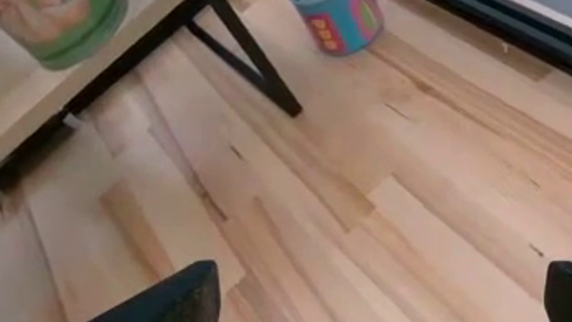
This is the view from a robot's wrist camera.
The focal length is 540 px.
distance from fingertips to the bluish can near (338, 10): 13.6 in
